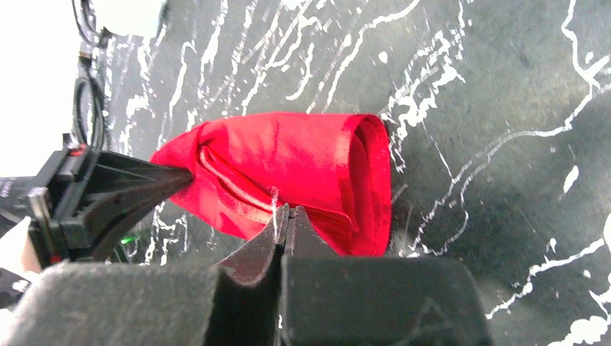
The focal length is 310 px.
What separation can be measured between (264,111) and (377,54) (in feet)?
0.322

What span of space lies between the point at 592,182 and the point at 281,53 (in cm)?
18.5

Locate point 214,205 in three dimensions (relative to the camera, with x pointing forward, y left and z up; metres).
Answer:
(0.258, 0.076, -0.024)

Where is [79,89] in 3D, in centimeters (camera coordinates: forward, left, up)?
(53.5, 39.2, 15.0)

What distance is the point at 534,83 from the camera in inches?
5.02

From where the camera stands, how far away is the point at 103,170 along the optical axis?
25.0 centimetres

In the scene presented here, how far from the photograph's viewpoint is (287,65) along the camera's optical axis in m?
0.216

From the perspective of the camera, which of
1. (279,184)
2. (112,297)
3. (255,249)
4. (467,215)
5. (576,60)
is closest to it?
(112,297)

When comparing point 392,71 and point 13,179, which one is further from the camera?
point 13,179

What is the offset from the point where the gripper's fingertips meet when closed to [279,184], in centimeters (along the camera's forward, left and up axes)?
(3.8, 0.8, 1.3)

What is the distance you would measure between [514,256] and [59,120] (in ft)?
2.452

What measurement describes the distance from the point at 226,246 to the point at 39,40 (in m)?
0.507

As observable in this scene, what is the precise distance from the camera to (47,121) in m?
0.585

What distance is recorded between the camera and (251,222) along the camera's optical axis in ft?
0.674

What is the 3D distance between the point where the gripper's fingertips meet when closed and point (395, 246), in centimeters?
6.8

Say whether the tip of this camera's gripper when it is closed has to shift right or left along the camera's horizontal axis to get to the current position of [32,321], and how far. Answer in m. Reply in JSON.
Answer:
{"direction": "left", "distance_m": 0.018}

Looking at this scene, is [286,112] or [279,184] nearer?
[279,184]

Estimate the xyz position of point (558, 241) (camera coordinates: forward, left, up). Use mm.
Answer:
(127, -104, -27)

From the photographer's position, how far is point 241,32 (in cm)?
24.5

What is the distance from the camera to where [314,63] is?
7.90 inches

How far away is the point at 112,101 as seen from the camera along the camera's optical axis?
445 mm

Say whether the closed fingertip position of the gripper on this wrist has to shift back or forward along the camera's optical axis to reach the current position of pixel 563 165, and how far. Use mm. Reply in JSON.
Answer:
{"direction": "back", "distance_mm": 25}

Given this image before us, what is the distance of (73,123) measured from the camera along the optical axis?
589 mm

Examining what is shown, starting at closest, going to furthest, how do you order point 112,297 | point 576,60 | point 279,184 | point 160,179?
point 112,297 → point 576,60 → point 279,184 → point 160,179

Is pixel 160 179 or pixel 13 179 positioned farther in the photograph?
pixel 160 179

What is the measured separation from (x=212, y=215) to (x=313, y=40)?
0.517 feet
